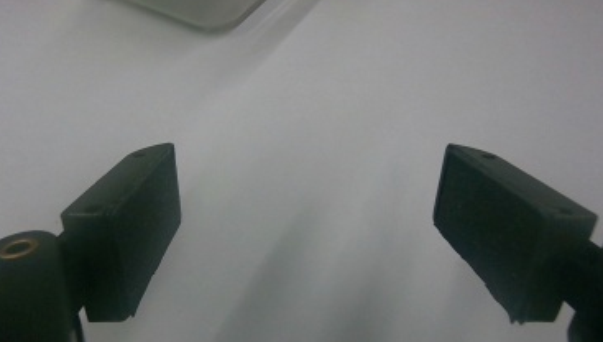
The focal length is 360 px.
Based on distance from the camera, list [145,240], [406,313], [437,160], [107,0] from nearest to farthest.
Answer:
[145,240] < [406,313] < [437,160] < [107,0]

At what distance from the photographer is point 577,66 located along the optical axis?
191 millimetres

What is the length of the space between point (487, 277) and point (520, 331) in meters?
0.05

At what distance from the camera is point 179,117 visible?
0.570ft

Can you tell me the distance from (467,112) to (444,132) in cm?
1.8

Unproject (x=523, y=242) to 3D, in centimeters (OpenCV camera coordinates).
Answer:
(4.5, 1.5, 7.4)

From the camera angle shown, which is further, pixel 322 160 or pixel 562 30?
pixel 562 30

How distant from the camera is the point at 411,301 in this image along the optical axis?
12.4 centimetres

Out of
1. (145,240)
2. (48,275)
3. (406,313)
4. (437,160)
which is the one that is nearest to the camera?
(48,275)

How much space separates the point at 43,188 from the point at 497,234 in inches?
6.82

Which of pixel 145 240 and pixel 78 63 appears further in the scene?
pixel 78 63

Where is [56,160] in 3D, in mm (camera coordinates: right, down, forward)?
(-115, -5, 160)

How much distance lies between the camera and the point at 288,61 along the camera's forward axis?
0.20m

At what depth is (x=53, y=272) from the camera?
0.199ft

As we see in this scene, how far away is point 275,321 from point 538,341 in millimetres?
85

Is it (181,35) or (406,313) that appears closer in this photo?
(406,313)

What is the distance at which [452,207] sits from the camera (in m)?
0.10

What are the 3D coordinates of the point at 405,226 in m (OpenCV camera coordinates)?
(0.040, 0.021, 0.140)

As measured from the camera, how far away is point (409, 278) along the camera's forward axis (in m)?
0.13

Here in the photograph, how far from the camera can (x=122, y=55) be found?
20.3 centimetres

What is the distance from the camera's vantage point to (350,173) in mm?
154

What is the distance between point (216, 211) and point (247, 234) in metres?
0.02

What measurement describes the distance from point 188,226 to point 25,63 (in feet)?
0.52
